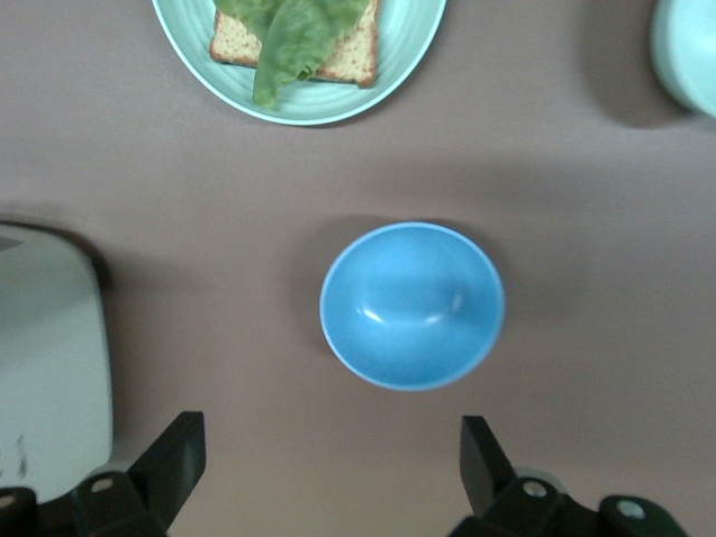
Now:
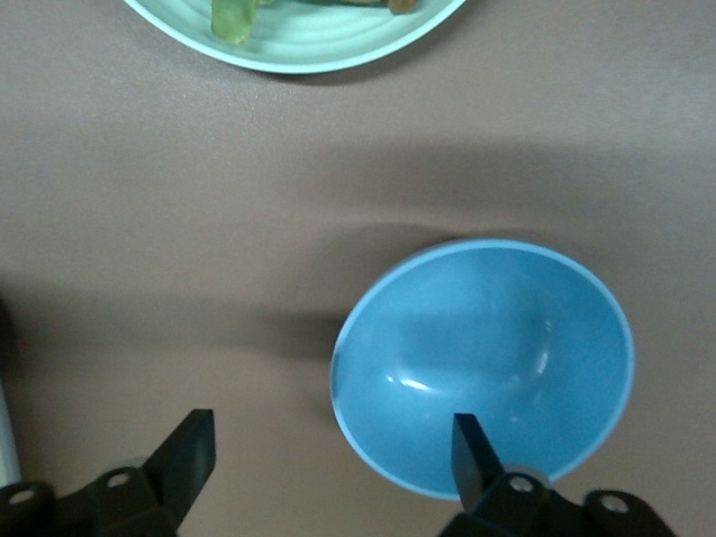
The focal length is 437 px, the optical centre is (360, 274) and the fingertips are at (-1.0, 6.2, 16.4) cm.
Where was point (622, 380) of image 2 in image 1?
[496, 314]
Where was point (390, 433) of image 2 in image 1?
[360, 349]
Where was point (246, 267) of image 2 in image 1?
[268, 242]
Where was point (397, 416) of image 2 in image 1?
[364, 338]
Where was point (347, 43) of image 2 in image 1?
[332, 105]
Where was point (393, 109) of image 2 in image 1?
[363, 144]
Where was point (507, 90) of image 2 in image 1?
[432, 131]
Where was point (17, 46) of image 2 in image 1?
[132, 105]
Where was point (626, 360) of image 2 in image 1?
[497, 302]
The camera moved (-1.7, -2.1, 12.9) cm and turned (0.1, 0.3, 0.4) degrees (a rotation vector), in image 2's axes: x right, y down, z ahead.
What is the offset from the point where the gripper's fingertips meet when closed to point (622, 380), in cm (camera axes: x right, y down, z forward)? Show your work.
Same point in image 1: (496, 314)
Lens distortion: small
With the camera's turn undone = (496, 314) rotated by (-0.1, -0.3, -0.4) degrees = (494, 314)
Shift in x = 494 - 622 = -128 px
Pixels from centre = 494 - 360 = 134 px
Depth = (focal length · move right - pixels from centre · move ahead) / shift = (437 · (-1.7) - 134 · 12.9) / (-128) = (-742.9 - 1728.6) / (-128) = -2471.5 / (-128) = 19.3 cm
Right of the camera = (x - centre x) · depth / focal length = (622 - 360) · 19.3 / 437 = 11.6 cm
Down from the camera = (y - centre y) · depth / focal length = (380 - 274) · 19.3 / 437 = 4.7 cm
From the fingertips = (right, down, depth) - fingertips = (11.6, 4.7, 19.3) - (-1.0, 6.2, 16.4) = (12.6, -1.5, 2.9) cm
Would closing now pinch that exact spot? no
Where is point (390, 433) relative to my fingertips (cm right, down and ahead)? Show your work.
Same point in image 1: (360, 349)
Lens distortion: small
With the camera's turn undone = (360, 349) rotated by (-0.1, -0.3, -0.4) degrees = (358, 350)
Shift in y = 350 - 433 = -83 px
Pixels from centre = 350 - 274 = 76 px
Depth = (focal length · move down - pixels from centre · move ahead) / shift = (437 · (-2.1) - 76 · 12.9) / (-83) = (-917.7 - 980.4) / (-83) = -1898.1 / (-83) = 22.9 cm
Right of the camera = (x - centre x) · depth / focal length = (390 - 360) · 22.9 / 437 = 1.6 cm
Down from the camera = (y - centre y) · depth / focal length = (433 - 274) · 22.9 / 437 = 8.3 cm
From the fingertips = (right, down, depth) - fingertips = (1.6, 8.3, 22.9) - (-1.0, 6.2, 16.4) = (2.6, 2.1, 6.5) cm
Would closing now pinch that exact spot? no
